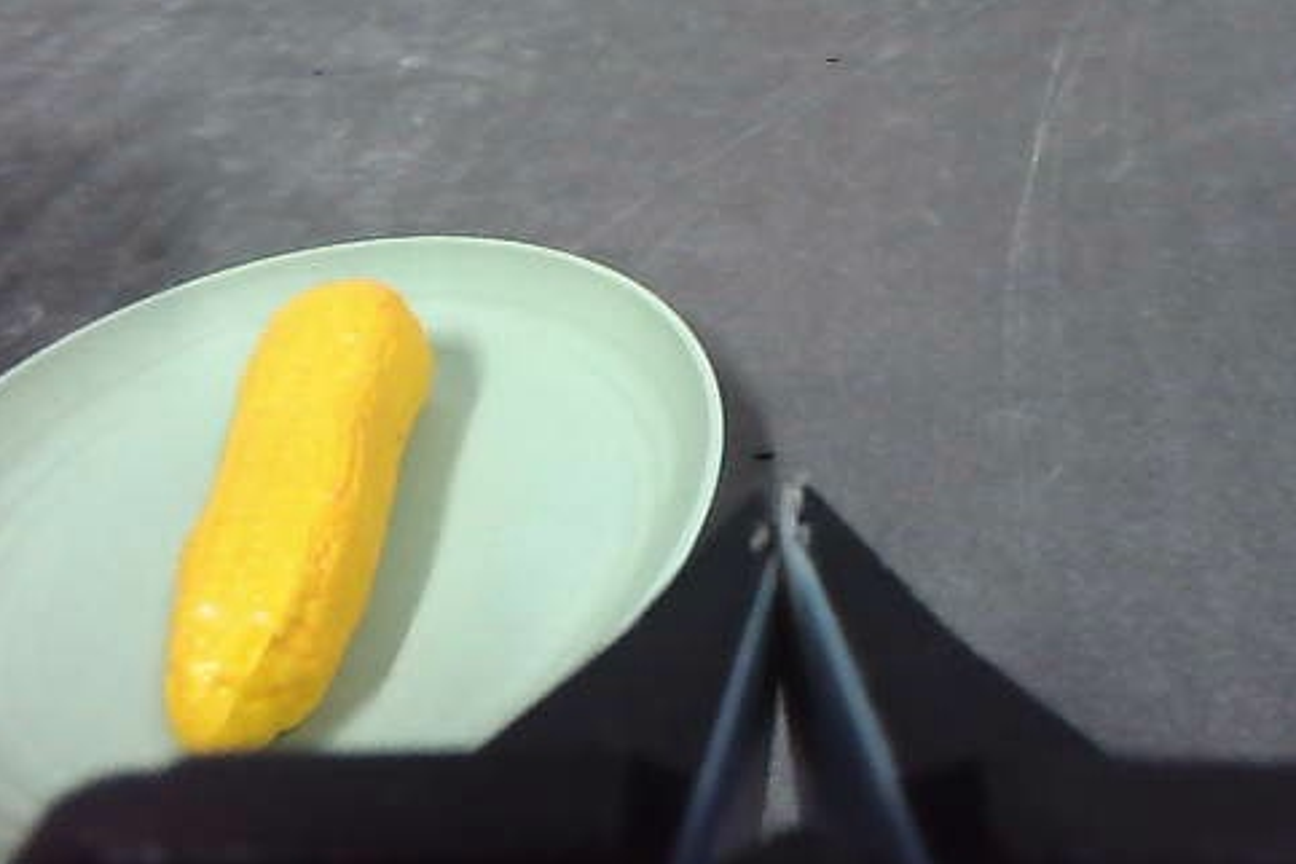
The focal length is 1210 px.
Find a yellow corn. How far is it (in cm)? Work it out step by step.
Position in the image: (283, 551)
Edge pixels: (210, 494), (383, 544)
Apparent span = √((383 - 210)² + (544 - 494)²) = 180 px
Real span ≈ 3.7 cm
Distance from the camera = focal length · real span / apparent span = 1210 · 3.7 / 180 = 24.9 cm
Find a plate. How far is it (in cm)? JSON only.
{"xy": [562, 462], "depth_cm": 30.9}
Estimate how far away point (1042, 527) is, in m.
0.285
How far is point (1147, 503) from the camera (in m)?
0.289
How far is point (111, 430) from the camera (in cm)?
32.5
